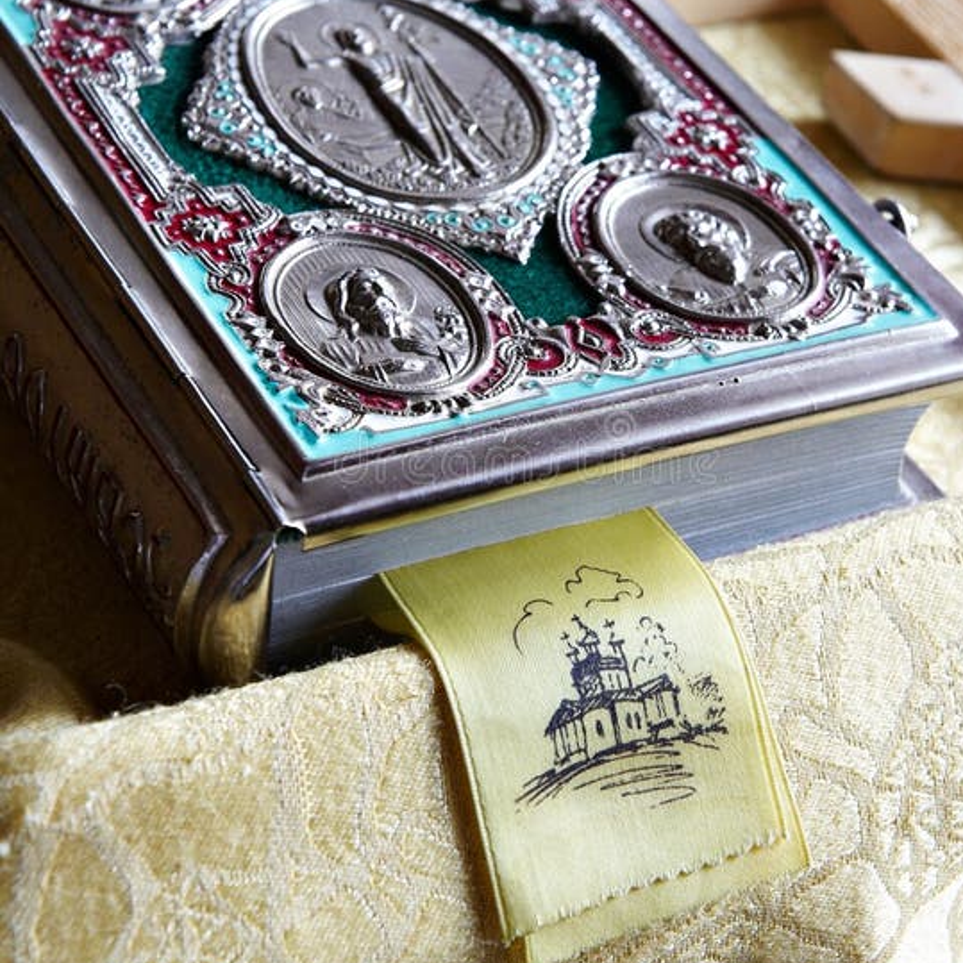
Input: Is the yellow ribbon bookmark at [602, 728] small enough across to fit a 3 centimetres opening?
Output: no
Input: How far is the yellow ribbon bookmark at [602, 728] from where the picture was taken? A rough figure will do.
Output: 54 centimetres
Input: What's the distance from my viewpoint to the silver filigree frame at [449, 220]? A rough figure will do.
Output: 60 centimetres
